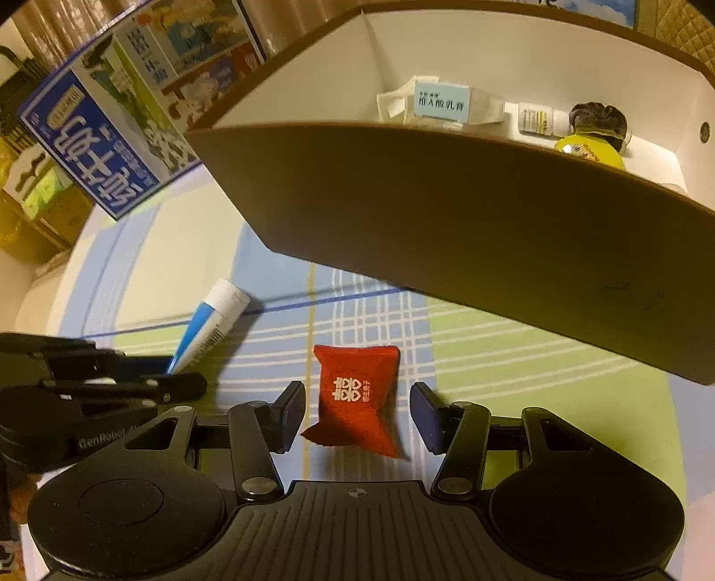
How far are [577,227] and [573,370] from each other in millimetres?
100

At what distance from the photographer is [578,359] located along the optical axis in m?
0.16

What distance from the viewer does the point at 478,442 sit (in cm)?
7.2

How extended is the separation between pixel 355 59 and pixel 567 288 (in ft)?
0.94

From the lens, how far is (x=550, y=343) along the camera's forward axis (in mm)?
172

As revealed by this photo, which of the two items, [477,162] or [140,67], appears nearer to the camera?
[477,162]

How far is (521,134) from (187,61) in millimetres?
350

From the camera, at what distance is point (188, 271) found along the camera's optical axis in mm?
276

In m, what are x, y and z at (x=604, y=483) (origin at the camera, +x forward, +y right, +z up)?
(0.047, 0.051, -0.036)

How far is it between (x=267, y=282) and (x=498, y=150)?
0.635 ft

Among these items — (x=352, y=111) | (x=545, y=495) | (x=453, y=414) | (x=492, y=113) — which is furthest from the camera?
(x=352, y=111)

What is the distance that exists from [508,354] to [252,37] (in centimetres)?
38.4

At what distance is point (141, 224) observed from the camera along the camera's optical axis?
0.34 meters

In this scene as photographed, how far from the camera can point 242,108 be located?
0.600 feet

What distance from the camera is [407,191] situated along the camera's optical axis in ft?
0.42

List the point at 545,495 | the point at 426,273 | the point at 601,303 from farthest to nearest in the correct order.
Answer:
the point at 426,273 → the point at 601,303 → the point at 545,495

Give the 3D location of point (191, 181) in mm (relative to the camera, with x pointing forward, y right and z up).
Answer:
(353, -203, 157)

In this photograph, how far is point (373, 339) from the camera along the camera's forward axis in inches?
7.99

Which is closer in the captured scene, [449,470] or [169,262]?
[449,470]

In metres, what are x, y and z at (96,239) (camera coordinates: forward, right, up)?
(0.370, -0.382, 0.101)

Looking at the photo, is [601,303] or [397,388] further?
[397,388]

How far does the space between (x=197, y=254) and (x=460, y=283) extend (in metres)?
0.23

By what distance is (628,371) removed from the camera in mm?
148
